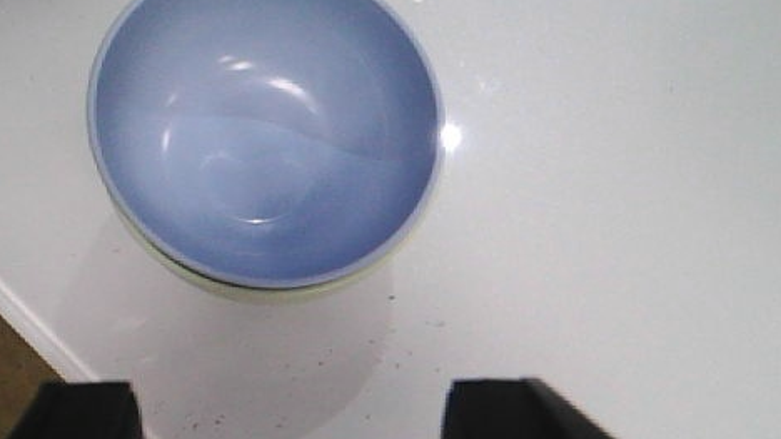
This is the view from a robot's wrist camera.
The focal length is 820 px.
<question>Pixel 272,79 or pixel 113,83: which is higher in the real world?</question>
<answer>pixel 113,83</answer>
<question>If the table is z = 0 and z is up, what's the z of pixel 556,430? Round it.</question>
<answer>9in</answer>
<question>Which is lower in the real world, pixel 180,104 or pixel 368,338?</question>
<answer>pixel 368,338</answer>
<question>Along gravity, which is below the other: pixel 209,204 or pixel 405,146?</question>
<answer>pixel 209,204</answer>
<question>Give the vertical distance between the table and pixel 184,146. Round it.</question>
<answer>1in</answer>
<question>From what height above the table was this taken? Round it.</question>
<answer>13in</answer>
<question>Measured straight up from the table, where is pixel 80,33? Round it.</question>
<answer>0in</answer>
